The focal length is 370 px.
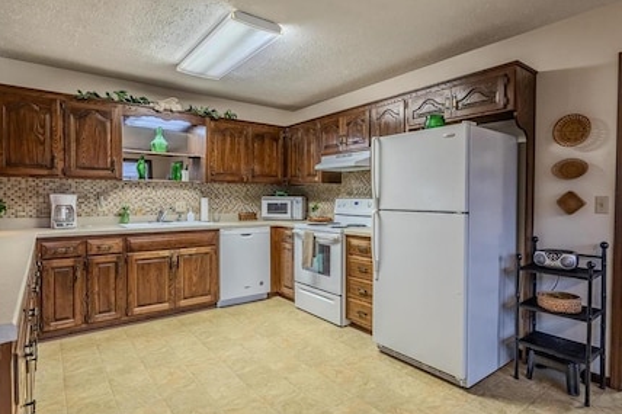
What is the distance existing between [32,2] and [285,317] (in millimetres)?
3175

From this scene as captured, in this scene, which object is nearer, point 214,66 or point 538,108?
point 538,108

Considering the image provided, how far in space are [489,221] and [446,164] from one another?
50 cm

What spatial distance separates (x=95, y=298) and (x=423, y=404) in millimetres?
2906

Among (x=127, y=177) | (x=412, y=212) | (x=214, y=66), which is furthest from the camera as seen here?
(x=127, y=177)

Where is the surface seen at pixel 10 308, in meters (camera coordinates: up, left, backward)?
(-0.27, 0.80, -1.02)

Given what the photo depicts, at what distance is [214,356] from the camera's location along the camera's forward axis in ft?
9.49

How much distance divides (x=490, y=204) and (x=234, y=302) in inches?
115

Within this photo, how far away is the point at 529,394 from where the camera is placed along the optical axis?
90.6 inches

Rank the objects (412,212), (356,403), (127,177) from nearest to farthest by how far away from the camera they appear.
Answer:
(356,403), (412,212), (127,177)

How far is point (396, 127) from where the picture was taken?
341 cm

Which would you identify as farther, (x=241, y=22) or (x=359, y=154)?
(x=359, y=154)

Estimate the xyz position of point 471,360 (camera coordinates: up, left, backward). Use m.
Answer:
(-1.01, -1.06, -2.38)

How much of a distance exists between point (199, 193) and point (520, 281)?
3581 millimetres

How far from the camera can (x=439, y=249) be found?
8.10 ft

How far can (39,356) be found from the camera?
2956 millimetres

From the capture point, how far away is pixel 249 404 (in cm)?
225

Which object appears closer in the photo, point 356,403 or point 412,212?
point 356,403

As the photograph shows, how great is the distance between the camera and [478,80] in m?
2.69

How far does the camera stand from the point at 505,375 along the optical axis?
2.56 metres

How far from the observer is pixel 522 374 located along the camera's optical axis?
8.43 feet

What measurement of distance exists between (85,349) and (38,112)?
2.13m

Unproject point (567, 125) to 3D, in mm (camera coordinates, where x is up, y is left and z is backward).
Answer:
(569, -1795, -2492)
